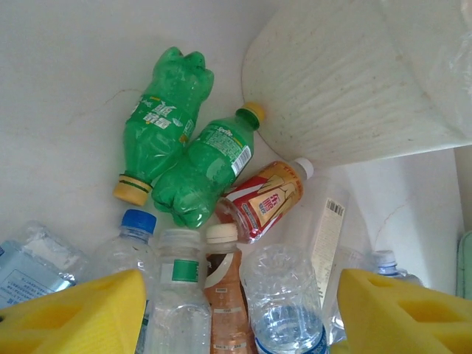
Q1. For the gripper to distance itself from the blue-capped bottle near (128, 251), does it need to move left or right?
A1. right

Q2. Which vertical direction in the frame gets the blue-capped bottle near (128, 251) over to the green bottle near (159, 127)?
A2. up

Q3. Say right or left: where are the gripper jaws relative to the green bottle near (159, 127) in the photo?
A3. right

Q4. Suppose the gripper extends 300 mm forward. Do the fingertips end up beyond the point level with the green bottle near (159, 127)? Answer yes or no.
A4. Yes

